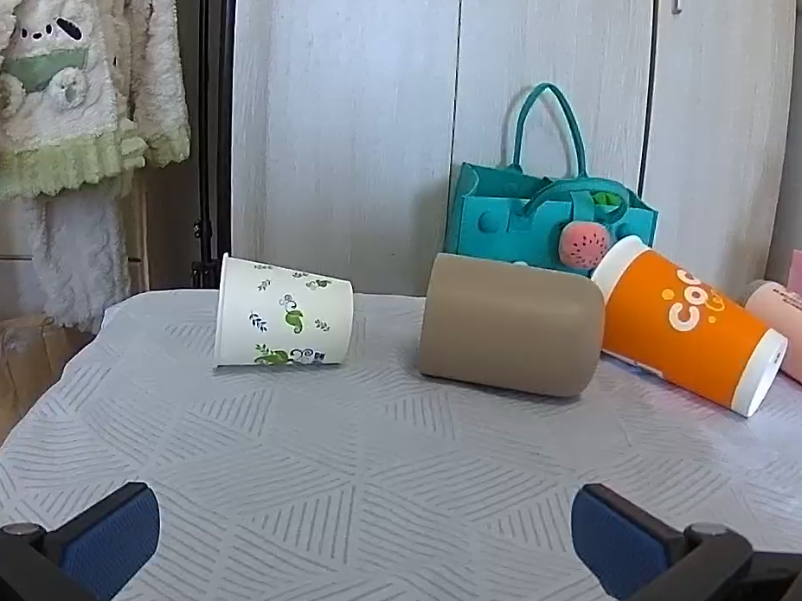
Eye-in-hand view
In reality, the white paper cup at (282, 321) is 8 cm wide.
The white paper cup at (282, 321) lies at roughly 37 cm from the camera.
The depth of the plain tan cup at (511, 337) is 36 cm.
